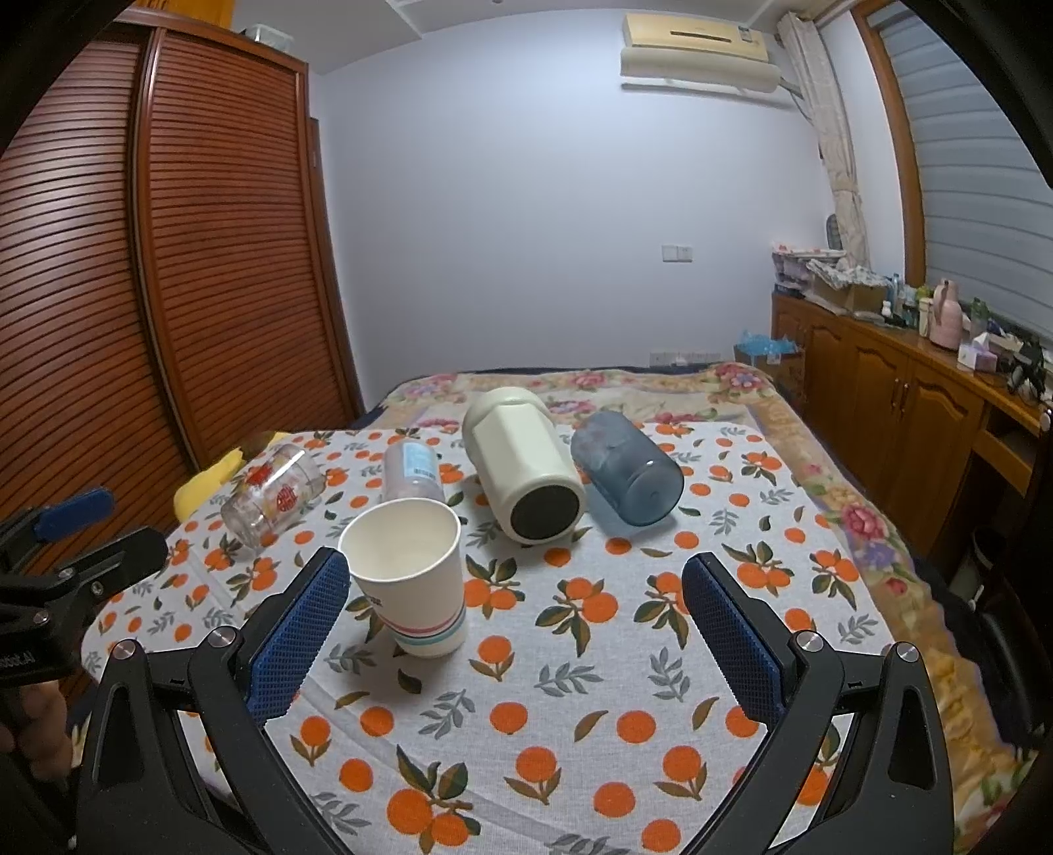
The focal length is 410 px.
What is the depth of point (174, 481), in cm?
68.5
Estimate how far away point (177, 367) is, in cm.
67.8
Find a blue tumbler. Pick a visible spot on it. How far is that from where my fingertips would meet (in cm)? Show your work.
Where the fingertips would meet: pixel (518, 547), depth ≈ 12.9 cm
Blue tumbler: pixel (626, 467), depth ≈ 31.1 cm
Ahead = object depth - fingertip depth = 31.1 - 12.9 = 18.2 cm
Right of the fingertips ≈ 8.7 cm
Down from the fingertips ≈ -1.2 cm
Distance = sqrt(ahead^2 + right^2 + down^2) = sqrt(18.2^2 + 8.7^2 + (-1.2)^2) = 20.2 cm
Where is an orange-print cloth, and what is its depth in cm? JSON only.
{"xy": [583, 713], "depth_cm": 18.2}
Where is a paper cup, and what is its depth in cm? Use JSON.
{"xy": [400, 550], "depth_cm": 23.3}
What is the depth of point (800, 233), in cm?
169.8
